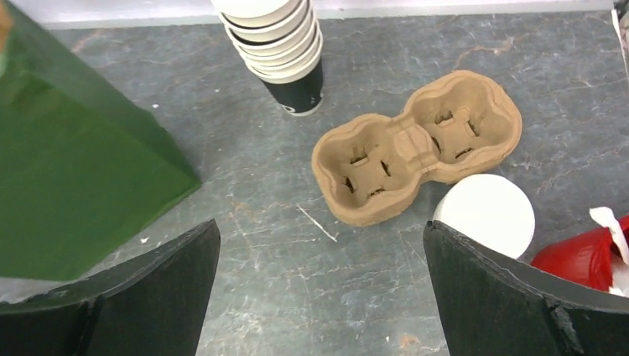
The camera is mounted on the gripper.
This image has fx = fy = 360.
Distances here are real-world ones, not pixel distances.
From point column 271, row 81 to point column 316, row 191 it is 143 mm.
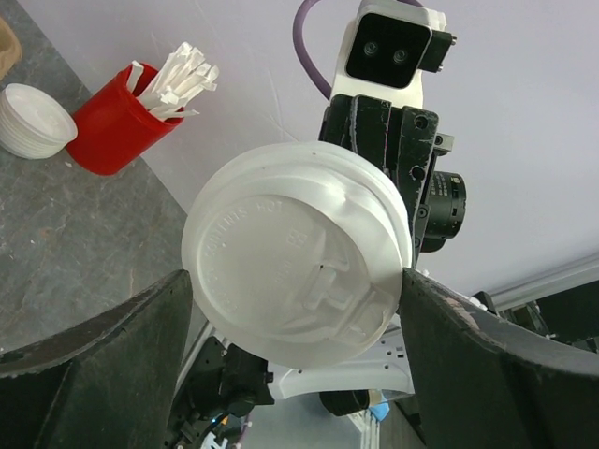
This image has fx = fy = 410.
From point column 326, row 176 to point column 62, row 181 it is 559 mm.
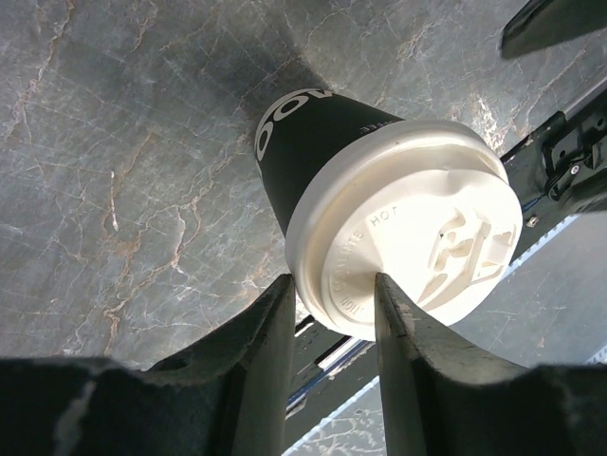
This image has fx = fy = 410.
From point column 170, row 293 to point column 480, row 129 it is 234 mm.
